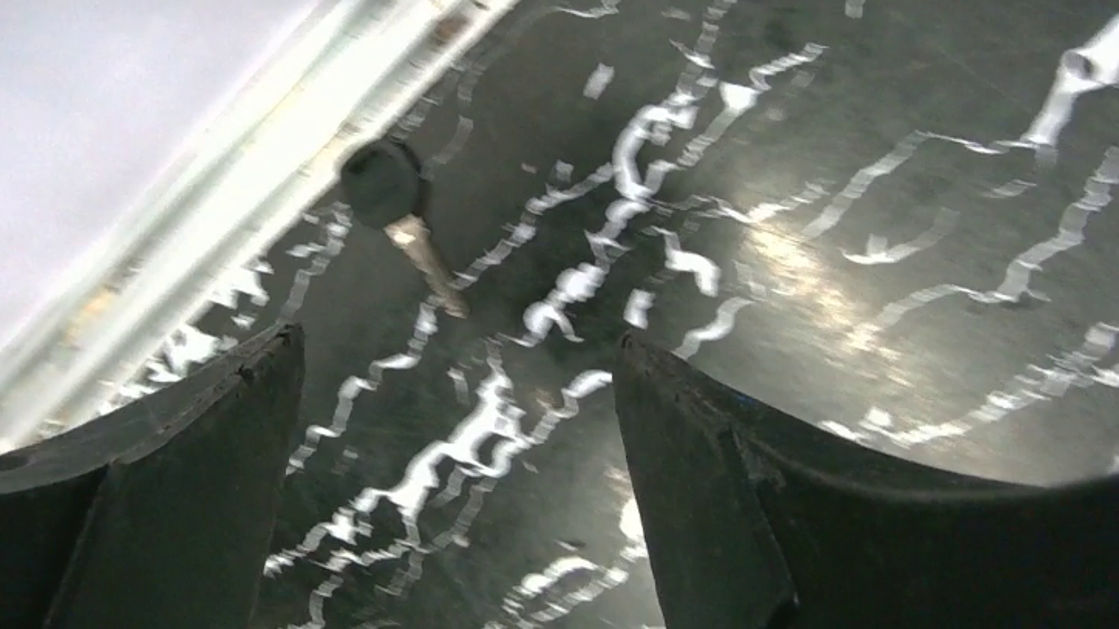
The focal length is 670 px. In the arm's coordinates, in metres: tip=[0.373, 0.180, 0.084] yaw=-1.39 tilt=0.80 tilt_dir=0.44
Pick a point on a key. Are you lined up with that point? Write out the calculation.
Key: at (384, 184)
Going straight down, the gripper lands at: (510, 298)
Offset right in the picture ≈ -0.042 m
Offset up in the picture ≈ 0.036 m
Picture right, in the arm's axes = (cos(yaw), sin(yaw)) = (cos(-1.39), sin(-1.39)) = (0.180, -0.984)
Picture up, in the arm's axes = (-sin(yaw), cos(yaw)) = (0.984, 0.180)
Move = offset right × picture right + offset up × picture up = -0.042 × (0.180, -0.984) + 0.036 × (0.984, 0.180) = (0.028, 0.048) m
New position = tip + move = (0.373, 0.180) + (0.028, 0.048) = (0.401, 0.228) m
Distance to move = √(0.028² + 0.048²) = 0.056 m
Lined up (within 0.02 m)? 0.056 ≥ 0.02, so no
